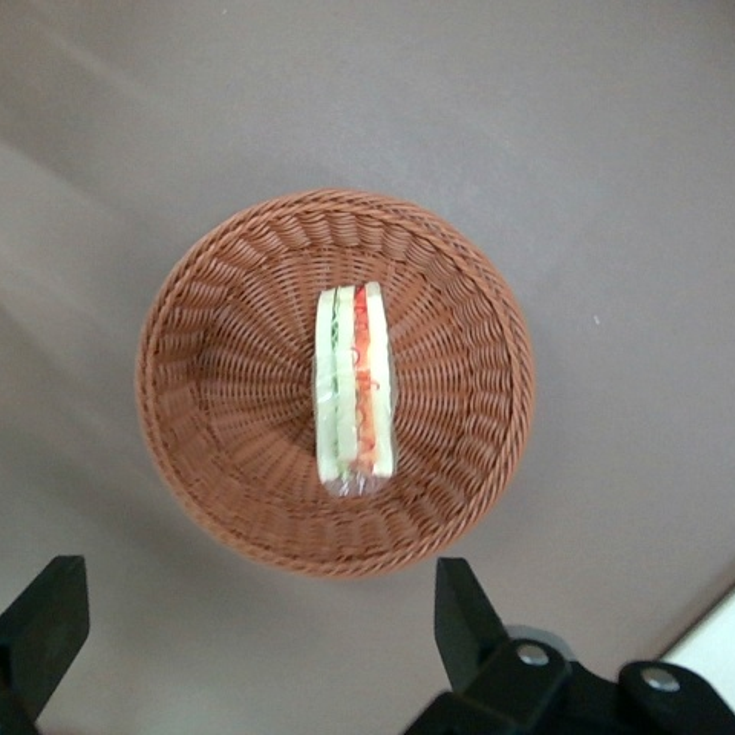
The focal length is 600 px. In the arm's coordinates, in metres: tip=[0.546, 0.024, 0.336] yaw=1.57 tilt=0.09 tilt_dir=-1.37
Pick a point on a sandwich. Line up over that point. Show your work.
Sandwich: pixel (354, 388)
Where the gripper would land: (321, 388)
Offset right in the picture ≈ 0.022 m
Offset up in the picture ≈ 0.001 m
Picture right, in the arm's axes = (cos(yaw), sin(yaw)) = (cos(1.57), sin(1.57)) = (0.001, 1.000)
Picture up, in the arm's axes = (-sin(yaw), cos(yaw)) = (-1.000, 0.001)
Move = offset right · picture right + offset up · picture up = 0.022 · (0.001, 1.000) + 0.001 · (-1.000, 0.001) = (-0.001, 0.022) m
Target = tip + move = (0.546, 0.024) + (-0.001, 0.022) = (0.545, 0.046) m
Length of the move = √((-0.001)² + 0.022²) = 0.022 m
Lined up to begin with (within 0.02 m)? 0.022 ≥ 0.02, so no
